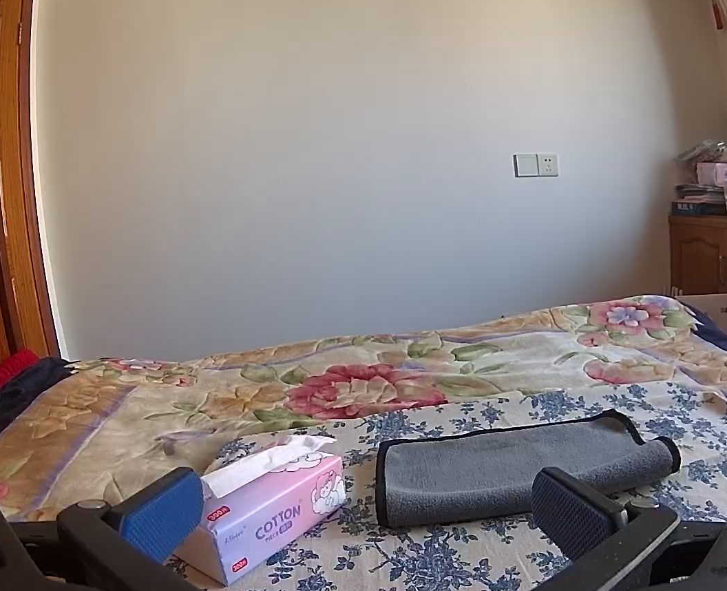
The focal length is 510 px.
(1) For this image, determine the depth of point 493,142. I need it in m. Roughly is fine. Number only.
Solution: 1.77
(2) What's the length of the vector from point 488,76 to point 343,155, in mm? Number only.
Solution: 614
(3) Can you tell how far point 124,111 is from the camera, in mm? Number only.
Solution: 1715
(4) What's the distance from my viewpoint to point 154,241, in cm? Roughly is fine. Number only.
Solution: 180
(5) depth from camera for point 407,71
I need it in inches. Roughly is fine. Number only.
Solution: 68
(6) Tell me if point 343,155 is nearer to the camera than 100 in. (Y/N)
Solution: Y
